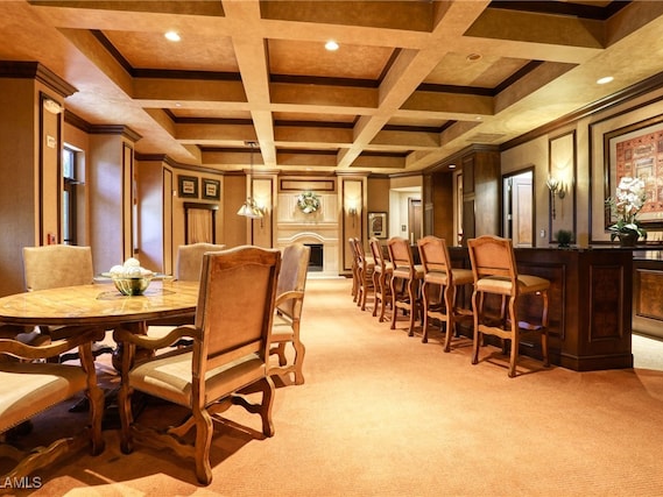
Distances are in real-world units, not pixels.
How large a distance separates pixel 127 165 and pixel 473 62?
5.54 metres

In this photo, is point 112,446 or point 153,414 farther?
point 153,414

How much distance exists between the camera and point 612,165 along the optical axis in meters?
4.89

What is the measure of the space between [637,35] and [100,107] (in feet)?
20.5

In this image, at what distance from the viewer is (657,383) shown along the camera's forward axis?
2.69 meters

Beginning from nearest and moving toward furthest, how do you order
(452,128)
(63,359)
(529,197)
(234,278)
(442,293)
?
1. (234,278)
2. (63,359)
3. (442,293)
4. (452,128)
5. (529,197)

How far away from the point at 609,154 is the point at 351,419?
16.3ft

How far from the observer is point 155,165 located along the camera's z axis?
8281 millimetres

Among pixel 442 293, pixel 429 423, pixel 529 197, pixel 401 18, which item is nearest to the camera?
pixel 429 423

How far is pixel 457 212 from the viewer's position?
9708mm

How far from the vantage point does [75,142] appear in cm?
570

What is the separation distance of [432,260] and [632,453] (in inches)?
85.7

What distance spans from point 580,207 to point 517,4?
3.10 metres

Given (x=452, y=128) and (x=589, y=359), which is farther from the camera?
(x=452, y=128)

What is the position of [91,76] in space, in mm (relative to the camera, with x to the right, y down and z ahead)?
(-2640, -1899, 4225)

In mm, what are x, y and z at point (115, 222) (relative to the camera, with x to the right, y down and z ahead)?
(-3464, -413, 6169)

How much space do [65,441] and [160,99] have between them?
458cm

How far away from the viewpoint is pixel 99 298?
85.3 inches

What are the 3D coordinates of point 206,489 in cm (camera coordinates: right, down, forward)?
(-51, 100, 158)

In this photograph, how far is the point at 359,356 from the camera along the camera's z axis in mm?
3398

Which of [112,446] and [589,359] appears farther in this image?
[589,359]

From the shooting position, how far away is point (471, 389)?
8.56 feet

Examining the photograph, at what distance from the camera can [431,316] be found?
3.77 m
